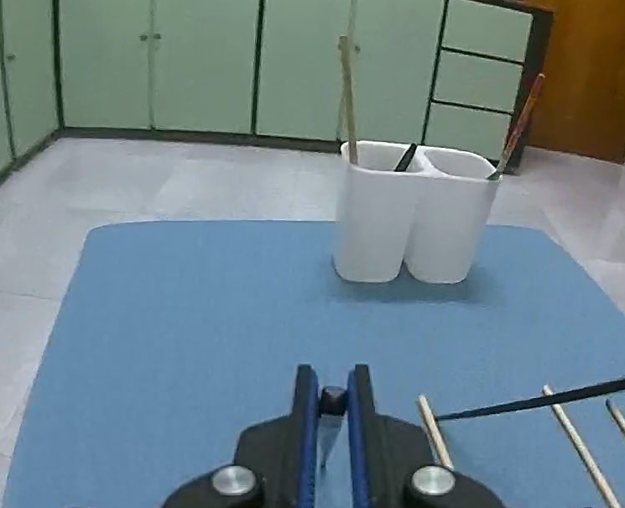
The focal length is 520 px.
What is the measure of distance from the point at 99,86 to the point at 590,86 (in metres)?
2.610

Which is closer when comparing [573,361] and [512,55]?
[573,361]

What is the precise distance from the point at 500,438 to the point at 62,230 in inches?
60.45

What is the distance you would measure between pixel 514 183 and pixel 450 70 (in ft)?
1.940

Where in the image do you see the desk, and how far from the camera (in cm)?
(193, 312), 45.7 cm

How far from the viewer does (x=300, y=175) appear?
2051mm

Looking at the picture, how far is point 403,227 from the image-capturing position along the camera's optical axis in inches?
19.36

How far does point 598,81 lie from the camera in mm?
2527

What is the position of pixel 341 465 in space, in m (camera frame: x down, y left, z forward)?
(0.144, -0.019, 0.331)

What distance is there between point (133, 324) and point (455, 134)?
6.613ft

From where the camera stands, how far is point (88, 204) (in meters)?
1.703

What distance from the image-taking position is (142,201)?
1741 mm

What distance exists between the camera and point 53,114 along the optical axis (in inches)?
84.07

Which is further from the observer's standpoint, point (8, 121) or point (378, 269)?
point (8, 121)

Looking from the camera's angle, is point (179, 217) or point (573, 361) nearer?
point (573, 361)

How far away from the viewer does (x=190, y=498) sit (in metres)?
0.075

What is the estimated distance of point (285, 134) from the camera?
224.2 centimetres

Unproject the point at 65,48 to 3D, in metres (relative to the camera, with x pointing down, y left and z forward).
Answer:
(-0.939, 1.140, 2.036)
